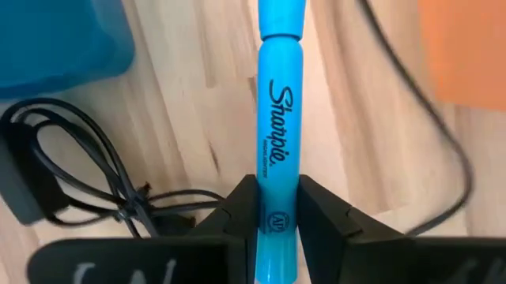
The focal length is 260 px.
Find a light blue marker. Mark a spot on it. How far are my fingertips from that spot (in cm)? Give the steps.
Where the fingertips would meet: at (278, 189), depth ~ 11.0 cm
Light blue marker: at (276, 118), depth ~ 8.7 cm
Forward = object depth - fingertip depth = 8.7 - 11.0 = -2.3 cm
Right of the fingertips ~ -0.3 cm
Down from the fingertips ~ -2.8 cm
Distance = sqrt(forward**2 + right**2 + down**2) = sqrt((-2.3)**2 + (-0.3)**2 + (-2.8)**2) = 3.6 cm
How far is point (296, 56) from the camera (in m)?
0.09
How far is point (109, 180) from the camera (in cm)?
16.5
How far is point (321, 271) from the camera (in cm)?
7.4
